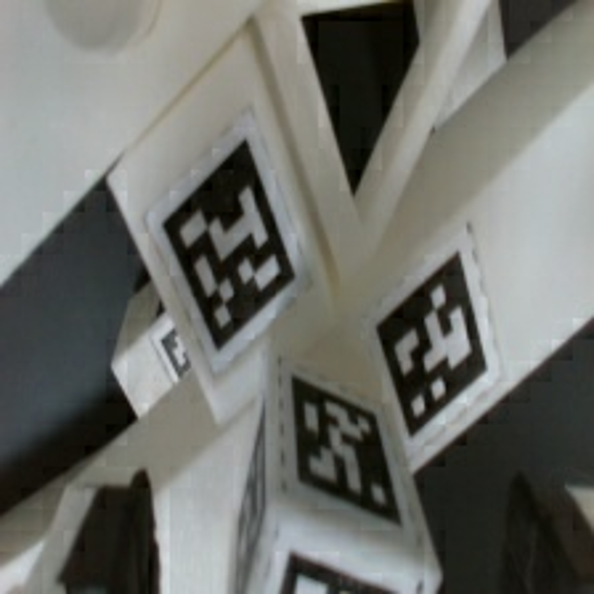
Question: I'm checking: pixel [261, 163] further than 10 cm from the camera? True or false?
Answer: false

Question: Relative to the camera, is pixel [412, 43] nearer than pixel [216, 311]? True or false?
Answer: false

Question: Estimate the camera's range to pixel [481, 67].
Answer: around 15.5 cm

